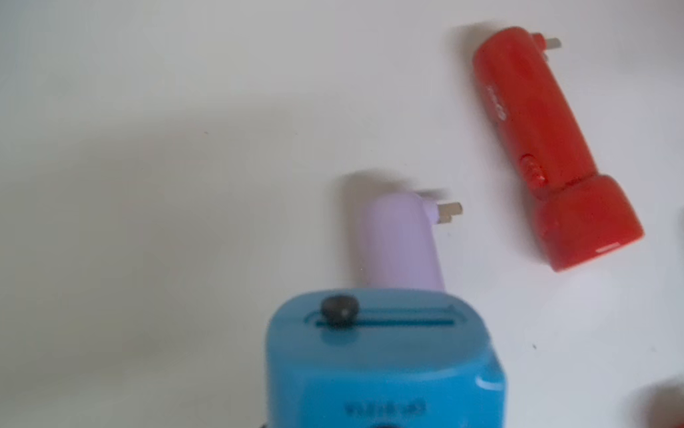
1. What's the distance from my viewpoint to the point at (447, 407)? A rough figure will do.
7 cm
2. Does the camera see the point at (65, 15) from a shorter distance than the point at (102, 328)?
no
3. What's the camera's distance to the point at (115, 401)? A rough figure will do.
21 cm
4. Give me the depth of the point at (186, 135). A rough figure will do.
24 cm
